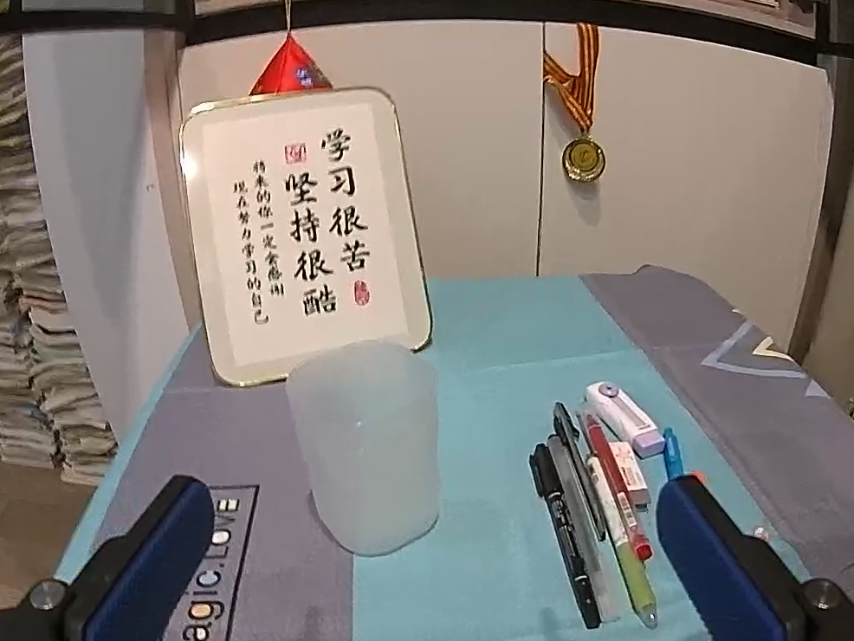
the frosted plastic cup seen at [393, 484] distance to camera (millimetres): 251
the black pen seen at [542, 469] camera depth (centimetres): 32
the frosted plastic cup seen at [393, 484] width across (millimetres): 66
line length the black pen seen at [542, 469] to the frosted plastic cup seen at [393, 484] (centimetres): 11
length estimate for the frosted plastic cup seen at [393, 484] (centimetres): 11
